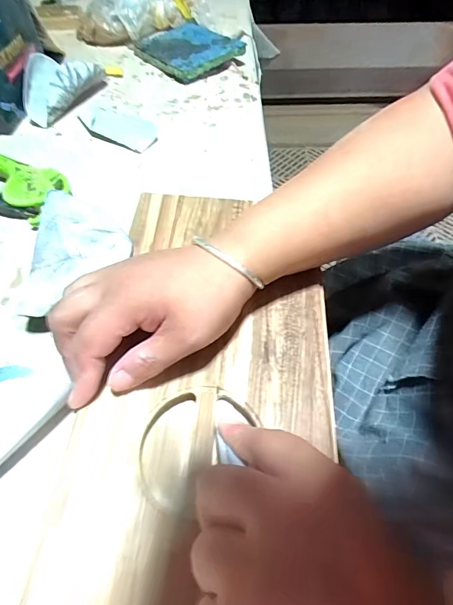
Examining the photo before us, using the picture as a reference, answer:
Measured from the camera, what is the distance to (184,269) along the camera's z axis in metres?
0.221

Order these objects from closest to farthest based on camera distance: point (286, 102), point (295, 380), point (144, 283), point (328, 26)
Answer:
point (144, 283) < point (295, 380) < point (328, 26) < point (286, 102)

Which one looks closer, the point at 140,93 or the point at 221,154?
the point at 221,154

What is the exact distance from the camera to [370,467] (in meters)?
0.290

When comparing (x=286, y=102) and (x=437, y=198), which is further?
(x=286, y=102)

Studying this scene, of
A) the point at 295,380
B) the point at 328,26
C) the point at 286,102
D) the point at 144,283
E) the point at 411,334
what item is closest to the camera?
the point at 144,283

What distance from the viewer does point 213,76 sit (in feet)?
1.628

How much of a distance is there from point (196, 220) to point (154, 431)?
0.175 metres

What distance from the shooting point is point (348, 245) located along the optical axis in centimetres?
26.3

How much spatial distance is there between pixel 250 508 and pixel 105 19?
648 millimetres

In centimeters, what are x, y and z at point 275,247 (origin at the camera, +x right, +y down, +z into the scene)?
(3.0, -3.4, 23.5)

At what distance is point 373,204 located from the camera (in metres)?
0.247

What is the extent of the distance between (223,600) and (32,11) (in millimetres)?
600

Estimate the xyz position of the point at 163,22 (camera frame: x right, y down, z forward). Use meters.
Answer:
(-0.094, -0.423, 0.573)

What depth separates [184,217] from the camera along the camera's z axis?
0.328 meters

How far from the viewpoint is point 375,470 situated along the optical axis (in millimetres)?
285

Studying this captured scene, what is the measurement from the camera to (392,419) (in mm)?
306

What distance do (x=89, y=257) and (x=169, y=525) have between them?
0.620 ft

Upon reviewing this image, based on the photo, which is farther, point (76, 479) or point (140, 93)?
point (140, 93)

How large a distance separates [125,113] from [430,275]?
0.388 metres

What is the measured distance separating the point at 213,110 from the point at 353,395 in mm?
356

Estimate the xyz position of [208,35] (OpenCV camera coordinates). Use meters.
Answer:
(-0.025, -0.374, 0.533)

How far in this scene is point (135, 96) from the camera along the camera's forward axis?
471 millimetres
